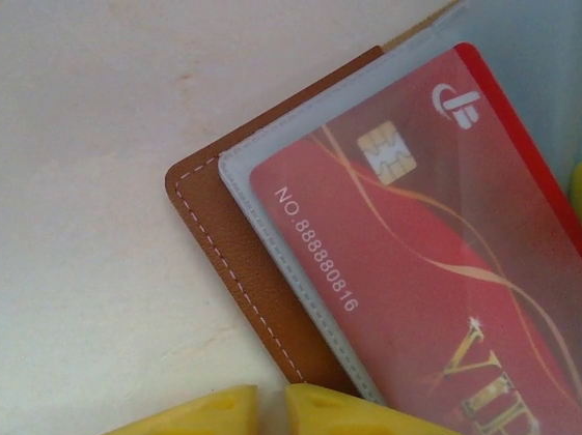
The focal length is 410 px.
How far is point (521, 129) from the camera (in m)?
0.078
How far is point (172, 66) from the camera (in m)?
0.087
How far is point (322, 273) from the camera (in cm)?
7.4
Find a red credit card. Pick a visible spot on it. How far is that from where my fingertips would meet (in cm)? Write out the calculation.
Where the fingertips would meet: pixel (275, 399), depth: about 9.4 cm
Red credit card: pixel (425, 218), depth: about 7.6 cm
Forward = object depth - fingertip depth = 7.6 - 9.4 = -1.8 cm
Right of the fingertips: about 2.8 cm
Down from the fingertips: about -4.0 cm
Total distance = sqrt(forward^2 + right^2 + down^2) = sqrt((-1.8)^2 + 2.8^2 + (-4.0)^2) = 5.2 cm
